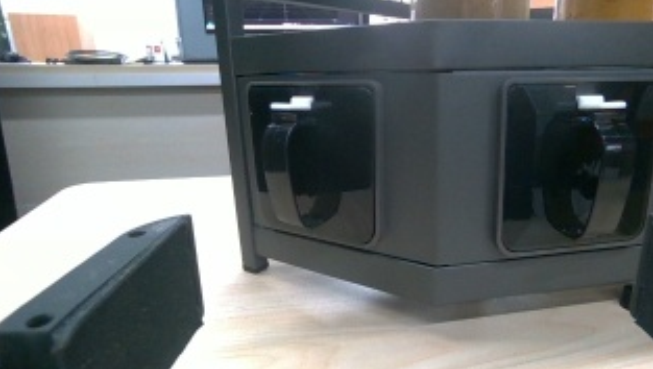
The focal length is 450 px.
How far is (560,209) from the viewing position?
0.186 m

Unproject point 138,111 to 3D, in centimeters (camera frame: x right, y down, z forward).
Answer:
(-60.5, -23.6, 154.7)

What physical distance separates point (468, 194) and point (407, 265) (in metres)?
0.042

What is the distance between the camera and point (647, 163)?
7.53 inches

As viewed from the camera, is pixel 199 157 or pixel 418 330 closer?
pixel 418 330

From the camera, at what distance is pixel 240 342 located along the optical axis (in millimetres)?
205

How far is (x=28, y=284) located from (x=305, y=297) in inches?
6.36

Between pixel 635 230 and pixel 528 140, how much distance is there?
7.4 cm

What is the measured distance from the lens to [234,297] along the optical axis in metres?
0.249

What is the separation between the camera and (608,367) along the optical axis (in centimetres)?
17.2

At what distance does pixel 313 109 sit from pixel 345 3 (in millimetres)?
144

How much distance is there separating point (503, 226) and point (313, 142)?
92mm

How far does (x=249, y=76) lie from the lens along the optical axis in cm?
23.9

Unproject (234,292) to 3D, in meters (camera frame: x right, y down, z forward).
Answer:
(-0.050, 0.060, 0.255)

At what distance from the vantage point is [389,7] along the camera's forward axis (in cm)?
35.4

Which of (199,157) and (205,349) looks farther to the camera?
(199,157)

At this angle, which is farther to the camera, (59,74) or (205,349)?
(59,74)

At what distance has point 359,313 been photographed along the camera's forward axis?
227mm

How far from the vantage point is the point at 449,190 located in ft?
0.611

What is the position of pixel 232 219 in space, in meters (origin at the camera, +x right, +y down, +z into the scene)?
(-0.076, 0.030, 0.383)

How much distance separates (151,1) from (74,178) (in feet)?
7.708
